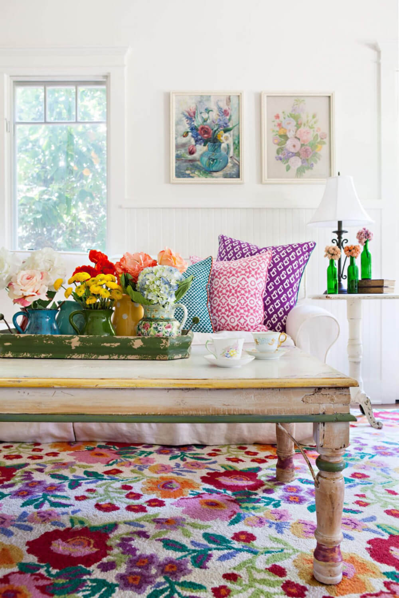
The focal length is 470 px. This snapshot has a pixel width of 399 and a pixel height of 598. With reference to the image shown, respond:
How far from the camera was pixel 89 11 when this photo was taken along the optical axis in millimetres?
3225

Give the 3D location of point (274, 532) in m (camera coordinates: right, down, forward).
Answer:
(0.22, 0.68, 1.36)

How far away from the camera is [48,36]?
322 cm

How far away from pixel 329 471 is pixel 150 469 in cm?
94

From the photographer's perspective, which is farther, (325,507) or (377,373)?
(377,373)

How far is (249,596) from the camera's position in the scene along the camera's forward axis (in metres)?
1.06

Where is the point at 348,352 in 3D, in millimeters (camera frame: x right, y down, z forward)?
(872, 315, 2738)

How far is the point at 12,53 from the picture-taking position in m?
3.22

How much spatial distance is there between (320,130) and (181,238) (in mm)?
1233

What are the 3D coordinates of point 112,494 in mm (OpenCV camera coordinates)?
(-302, 677, 1617)

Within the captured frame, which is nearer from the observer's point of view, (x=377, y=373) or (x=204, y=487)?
(x=204, y=487)

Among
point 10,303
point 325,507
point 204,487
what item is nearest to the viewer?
point 325,507

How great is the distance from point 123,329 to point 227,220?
1844 millimetres

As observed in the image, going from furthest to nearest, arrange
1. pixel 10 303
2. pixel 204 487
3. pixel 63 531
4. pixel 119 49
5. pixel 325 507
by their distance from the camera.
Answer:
1. pixel 119 49
2. pixel 10 303
3. pixel 204 487
4. pixel 63 531
5. pixel 325 507

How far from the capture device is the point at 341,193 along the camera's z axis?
2.88 metres

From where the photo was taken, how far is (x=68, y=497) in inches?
62.6

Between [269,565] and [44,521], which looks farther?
[44,521]

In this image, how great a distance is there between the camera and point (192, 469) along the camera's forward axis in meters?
1.86

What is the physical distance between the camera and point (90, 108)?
3336 millimetres

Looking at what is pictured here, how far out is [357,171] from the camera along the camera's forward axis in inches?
129

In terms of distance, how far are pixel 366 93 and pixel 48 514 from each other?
323 centimetres

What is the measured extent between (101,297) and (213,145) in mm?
2055

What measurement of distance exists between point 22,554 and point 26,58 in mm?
3162
